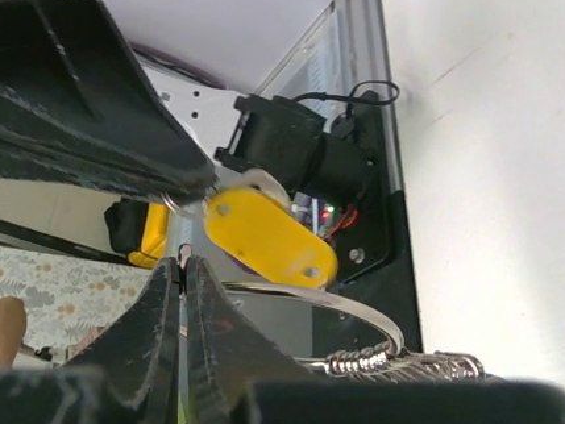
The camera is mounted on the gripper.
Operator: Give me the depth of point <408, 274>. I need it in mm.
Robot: 480
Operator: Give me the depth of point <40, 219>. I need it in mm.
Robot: 2703
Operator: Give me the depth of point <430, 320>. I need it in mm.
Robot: 445
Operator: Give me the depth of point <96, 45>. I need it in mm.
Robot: 185
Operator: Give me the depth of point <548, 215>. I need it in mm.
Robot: 391
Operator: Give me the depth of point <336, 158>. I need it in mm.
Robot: 543
